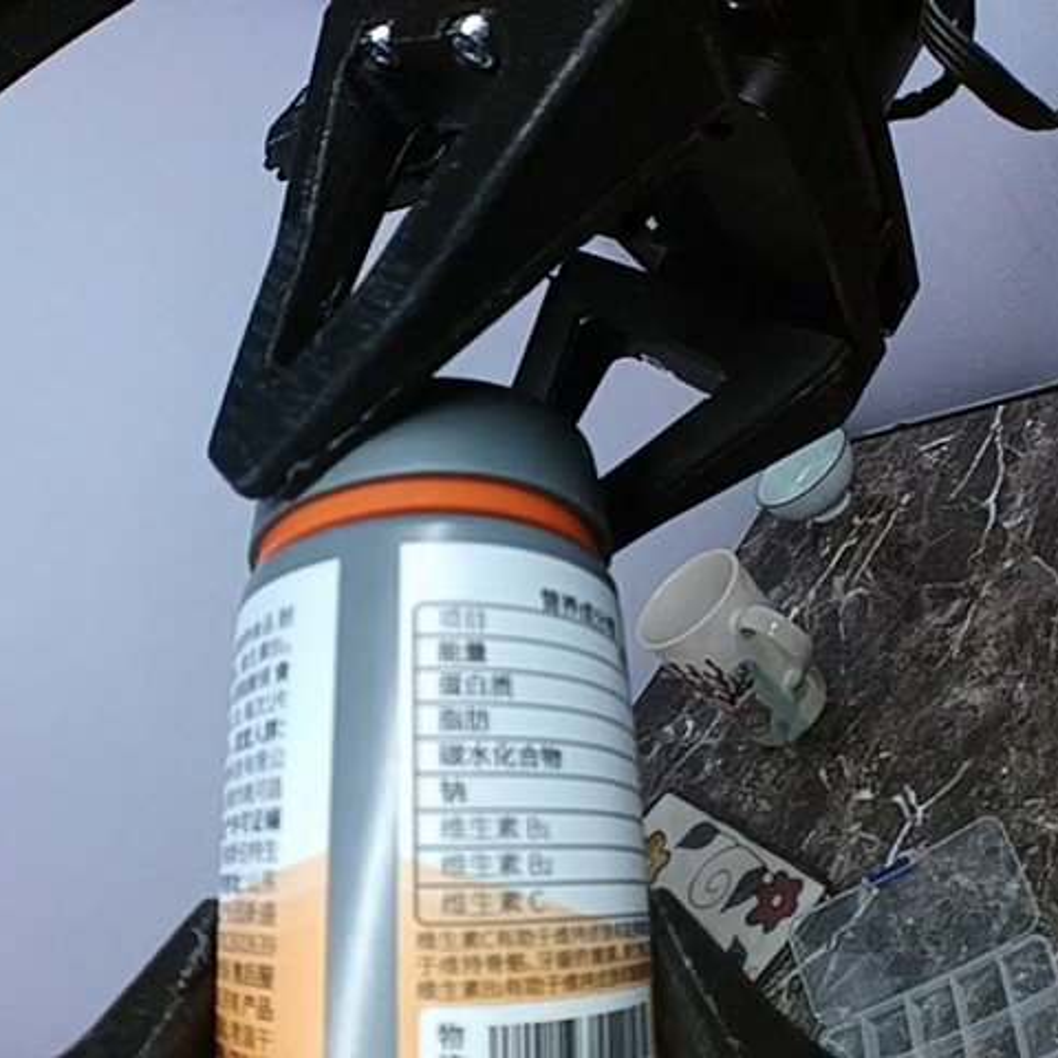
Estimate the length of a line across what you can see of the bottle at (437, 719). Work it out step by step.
Real size ≈ 4.5 cm
Endpoints: (230, 719), (631, 719)
Size in the image = 631 − 230 = 401 px
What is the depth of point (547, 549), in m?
0.083
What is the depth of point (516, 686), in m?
0.073
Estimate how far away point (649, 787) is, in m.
0.609
